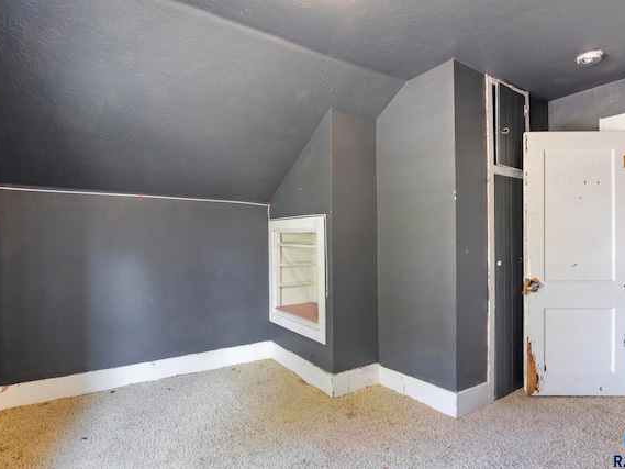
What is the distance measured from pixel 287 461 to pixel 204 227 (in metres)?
1.94

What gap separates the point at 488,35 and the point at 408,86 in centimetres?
65

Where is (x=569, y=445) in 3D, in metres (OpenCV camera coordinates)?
(1.39, 1.15, 1.97)

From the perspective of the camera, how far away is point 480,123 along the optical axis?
8.15 feet

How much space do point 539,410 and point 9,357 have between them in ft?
11.7

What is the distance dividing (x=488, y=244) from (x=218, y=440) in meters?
2.14

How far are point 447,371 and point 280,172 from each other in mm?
1965

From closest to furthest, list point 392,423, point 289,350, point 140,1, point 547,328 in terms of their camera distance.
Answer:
point 140,1, point 392,423, point 547,328, point 289,350

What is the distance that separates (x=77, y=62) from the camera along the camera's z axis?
181cm

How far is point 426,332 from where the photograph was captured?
2469 millimetres

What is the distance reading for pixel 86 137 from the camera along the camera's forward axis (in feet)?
7.27

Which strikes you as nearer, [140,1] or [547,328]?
[140,1]

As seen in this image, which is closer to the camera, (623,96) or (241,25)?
(241,25)

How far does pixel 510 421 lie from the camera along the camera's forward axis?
2.24 meters

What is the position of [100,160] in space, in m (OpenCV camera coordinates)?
(-1.46, -0.51, 2.40)

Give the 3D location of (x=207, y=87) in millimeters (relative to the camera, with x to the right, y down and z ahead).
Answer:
(-651, -906, 2161)

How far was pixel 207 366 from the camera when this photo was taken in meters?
3.04

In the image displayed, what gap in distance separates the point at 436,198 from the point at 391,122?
0.72 metres

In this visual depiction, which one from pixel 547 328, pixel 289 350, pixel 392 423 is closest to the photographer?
pixel 392 423

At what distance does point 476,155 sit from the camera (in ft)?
8.04

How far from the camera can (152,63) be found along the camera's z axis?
193 centimetres

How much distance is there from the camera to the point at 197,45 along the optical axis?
6.27 ft

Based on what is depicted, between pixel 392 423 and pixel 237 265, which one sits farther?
pixel 237 265
